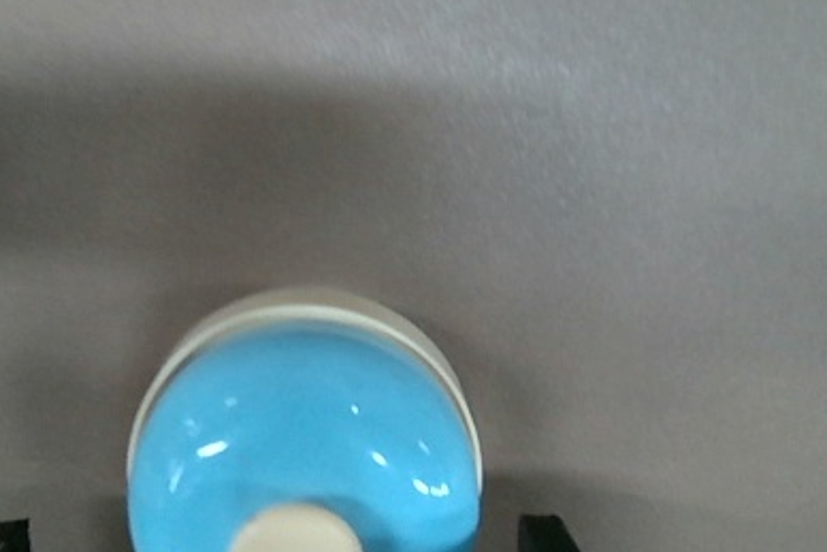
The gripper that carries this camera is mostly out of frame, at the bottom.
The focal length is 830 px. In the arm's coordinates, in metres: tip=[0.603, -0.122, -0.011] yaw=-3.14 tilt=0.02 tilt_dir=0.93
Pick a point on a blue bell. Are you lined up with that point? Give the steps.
Blue bell: at (301, 506)
Going straight down, the gripper lands at: (274, 533)
Offset right in the picture ≈ 0.007 m
Offset up in the picture ≈ 0.027 m
Picture right, in the arm's axes = (cos(yaw), sin(yaw)) = (cos(-3.14), sin(-3.14)) = (-1.000, -0.002)
Picture up, in the arm's axes = (-sin(yaw), cos(yaw)) = (0.002, -1.000)
Move = offset right · picture right + offset up · picture up = 0.007 · (-1.000, -0.002) + 0.027 · (0.002, -1.000) = (-0.007, -0.027) m
Goal = tip + move = (0.603, -0.122) + (-0.007, -0.027) = (0.596, -0.149) m
Length of the move = √((-0.007)² + (-0.027)²) = 0.028 m
Lined up (within 0.02 m)? 0.028 ≥ 0.02, so no
